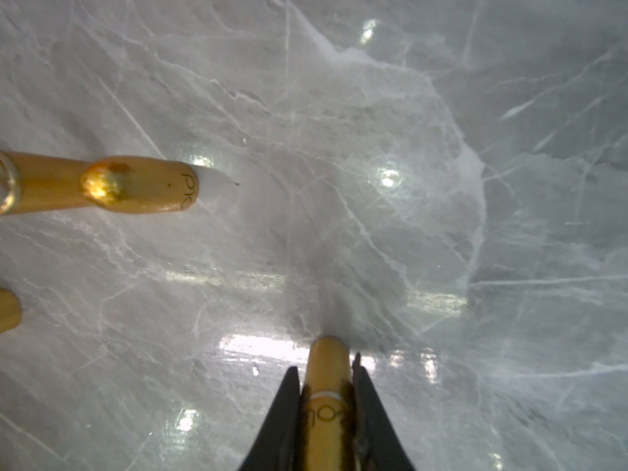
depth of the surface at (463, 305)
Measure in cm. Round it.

11 cm.

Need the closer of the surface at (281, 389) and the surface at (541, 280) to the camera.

The surface at (281, 389).

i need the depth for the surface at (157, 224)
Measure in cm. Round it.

12 cm.

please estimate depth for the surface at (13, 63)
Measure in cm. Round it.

11 cm.

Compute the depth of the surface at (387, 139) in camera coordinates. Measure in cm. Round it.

10 cm.

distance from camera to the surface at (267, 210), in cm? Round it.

11 cm.

